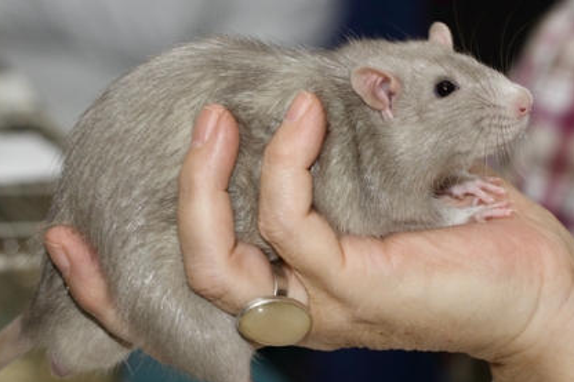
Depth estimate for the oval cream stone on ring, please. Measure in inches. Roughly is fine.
17 in
